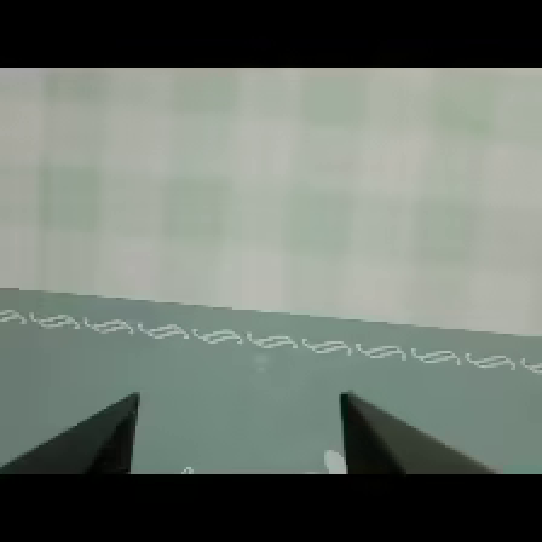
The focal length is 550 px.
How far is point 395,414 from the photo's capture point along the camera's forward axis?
36.4cm

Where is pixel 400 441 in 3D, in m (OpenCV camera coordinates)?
(0.045, 0.038, 0.152)

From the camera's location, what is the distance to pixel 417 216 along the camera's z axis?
1.183 feet

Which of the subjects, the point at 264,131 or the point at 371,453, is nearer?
the point at 371,453

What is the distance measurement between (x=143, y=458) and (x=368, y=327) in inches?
6.75

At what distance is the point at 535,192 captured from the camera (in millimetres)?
361

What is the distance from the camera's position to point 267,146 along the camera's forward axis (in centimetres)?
36.0

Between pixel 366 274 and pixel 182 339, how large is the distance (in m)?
0.128

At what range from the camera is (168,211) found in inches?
14.26

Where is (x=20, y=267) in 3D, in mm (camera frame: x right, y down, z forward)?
(-141, -23, 365)

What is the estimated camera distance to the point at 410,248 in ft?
1.187

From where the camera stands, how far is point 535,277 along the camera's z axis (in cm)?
36.2

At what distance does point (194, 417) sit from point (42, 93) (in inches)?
9.14

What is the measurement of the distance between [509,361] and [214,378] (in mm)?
193

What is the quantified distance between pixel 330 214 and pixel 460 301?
103 millimetres

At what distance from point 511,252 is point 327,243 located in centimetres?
11.9

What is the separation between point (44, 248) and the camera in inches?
14.32

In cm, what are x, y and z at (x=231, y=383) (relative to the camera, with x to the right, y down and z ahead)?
(-0.3, 5.4, 36.5)

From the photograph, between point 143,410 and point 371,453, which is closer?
point 371,453

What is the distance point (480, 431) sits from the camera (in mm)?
363
